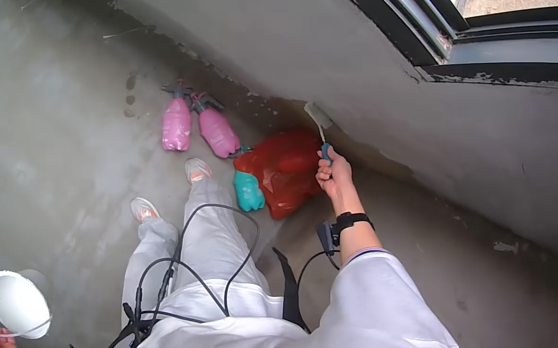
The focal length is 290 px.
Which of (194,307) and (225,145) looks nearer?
(194,307)

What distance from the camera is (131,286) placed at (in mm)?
828

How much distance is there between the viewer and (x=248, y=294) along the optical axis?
51.0 centimetres

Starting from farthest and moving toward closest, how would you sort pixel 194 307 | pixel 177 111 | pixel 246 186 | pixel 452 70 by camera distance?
pixel 246 186 → pixel 177 111 → pixel 194 307 → pixel 452 70

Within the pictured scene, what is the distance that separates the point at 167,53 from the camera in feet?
3.849

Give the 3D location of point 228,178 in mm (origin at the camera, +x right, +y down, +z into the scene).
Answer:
(-236, 24, 1353)

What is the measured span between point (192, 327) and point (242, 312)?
92 millimetres

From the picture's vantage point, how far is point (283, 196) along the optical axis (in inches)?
55.04

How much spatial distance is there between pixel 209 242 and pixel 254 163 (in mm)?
726

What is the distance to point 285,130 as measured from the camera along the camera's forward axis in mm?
1394

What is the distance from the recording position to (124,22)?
1084mm

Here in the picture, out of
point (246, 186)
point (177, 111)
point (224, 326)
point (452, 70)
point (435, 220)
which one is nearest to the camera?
point (452, 70)

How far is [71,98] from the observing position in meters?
1.088

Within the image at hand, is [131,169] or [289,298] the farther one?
[131,169]

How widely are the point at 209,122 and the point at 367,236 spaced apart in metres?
0.893

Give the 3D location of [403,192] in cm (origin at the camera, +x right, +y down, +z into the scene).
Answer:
(43.1, 7.1, 93.4)

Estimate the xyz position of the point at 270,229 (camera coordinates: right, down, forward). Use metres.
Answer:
(-0.042, 0.298, 1.543)

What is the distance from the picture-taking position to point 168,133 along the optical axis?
114.7cm

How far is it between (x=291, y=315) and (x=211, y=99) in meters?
0.960

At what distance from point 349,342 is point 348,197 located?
0.350m

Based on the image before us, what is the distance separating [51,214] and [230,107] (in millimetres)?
1144

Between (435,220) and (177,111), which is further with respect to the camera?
(177,111)

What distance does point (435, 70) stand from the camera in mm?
296
